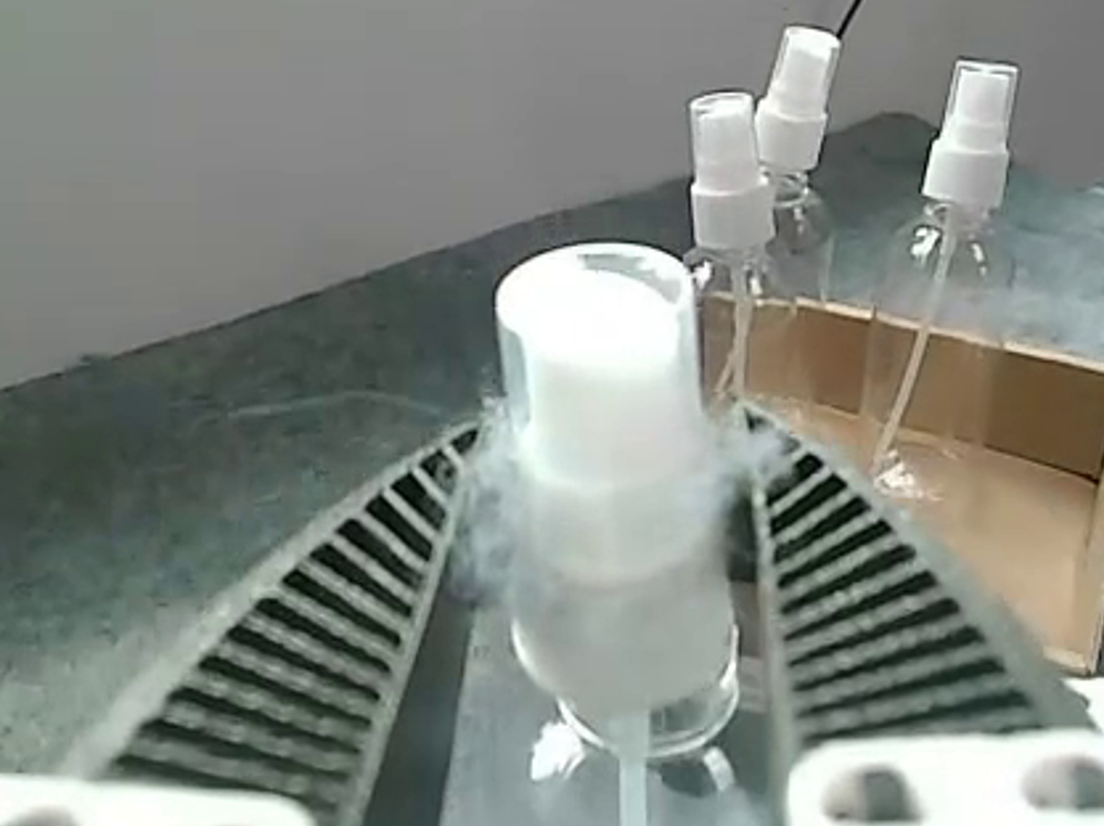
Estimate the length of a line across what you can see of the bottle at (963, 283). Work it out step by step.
Physical span ≈ 3.9 cm
Opposite edges: (884, 268), (1009, 292)
Apparent span = sqrt((1009 - 884)^2 + (292 - 268)^2) = 127 px
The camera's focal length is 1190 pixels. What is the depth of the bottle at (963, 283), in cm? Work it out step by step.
Depth = focal length * physical span / apparent span = 1190 * 3.9 / 127 = 36.5 cm
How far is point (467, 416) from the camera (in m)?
0.44
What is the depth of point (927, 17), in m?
0.75
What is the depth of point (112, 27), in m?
0.44
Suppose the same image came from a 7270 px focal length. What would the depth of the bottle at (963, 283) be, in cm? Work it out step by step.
Depth = focal length * physical span / apparent span = 7270 * 3.9 / 127 = 223.3 cm
